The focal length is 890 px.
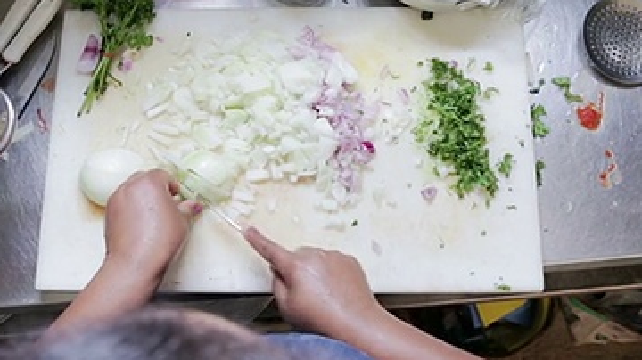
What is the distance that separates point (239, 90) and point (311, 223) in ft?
0.59

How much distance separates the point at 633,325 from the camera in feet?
5.18

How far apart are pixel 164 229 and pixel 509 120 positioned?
1.42 ft

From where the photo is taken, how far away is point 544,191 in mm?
1082

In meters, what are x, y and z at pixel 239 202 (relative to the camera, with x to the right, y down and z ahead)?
(-0.09, 0.03, 1.03)

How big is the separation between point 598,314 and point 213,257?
0.82 meters

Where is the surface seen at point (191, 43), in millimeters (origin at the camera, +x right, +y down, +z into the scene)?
(-160, -169, 1094)

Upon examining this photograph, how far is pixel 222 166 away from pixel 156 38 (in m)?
0.20

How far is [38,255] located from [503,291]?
1.78 ft

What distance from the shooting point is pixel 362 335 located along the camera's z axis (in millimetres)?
959

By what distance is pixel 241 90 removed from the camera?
1.04 metres

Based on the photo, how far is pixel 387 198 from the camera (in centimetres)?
104

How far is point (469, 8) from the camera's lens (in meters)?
1.08

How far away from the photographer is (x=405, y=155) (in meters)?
1.06

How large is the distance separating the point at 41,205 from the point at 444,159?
483mm

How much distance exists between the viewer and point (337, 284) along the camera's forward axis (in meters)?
0.97

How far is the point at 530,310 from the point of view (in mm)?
1626

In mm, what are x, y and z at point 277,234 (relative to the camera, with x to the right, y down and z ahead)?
(-51, 63, 1033)
